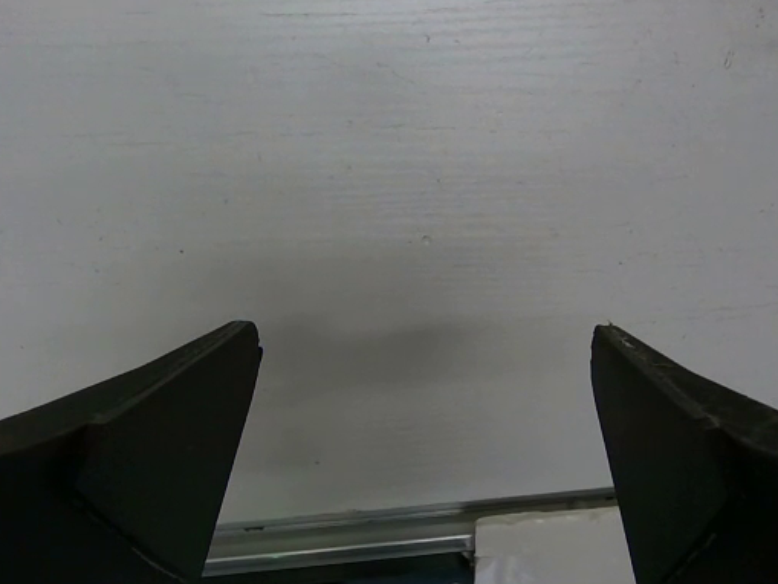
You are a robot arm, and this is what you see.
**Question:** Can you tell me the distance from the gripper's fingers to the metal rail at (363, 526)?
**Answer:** 182 mm

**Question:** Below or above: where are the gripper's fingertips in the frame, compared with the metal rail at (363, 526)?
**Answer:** above

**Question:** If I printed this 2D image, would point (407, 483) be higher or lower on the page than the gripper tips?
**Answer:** lower

